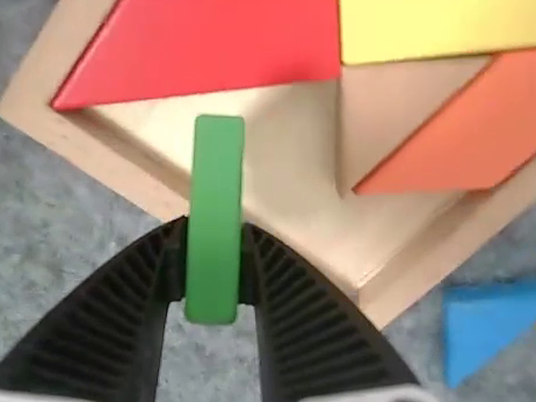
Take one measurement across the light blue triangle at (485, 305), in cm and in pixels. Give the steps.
Physical span: about 2.3 cm
Opposite edges: (469, 284), (512, 341)
Span in pixels = sqrt((512 - 469)^2 + (341 - 284)^2) = 71 px
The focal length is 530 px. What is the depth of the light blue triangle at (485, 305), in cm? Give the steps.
Depth = focal length * physical span / span in pixels = 530 * 2.3 / 71 = 17.2 cm
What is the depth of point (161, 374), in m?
0.182
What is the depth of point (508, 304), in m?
0.160
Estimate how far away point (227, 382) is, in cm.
18.4
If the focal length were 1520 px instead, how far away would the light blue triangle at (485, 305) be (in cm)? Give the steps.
Depth = focal length * physical span / span in pixels = 1520 * 2.3 / 71 = 49.2 cm
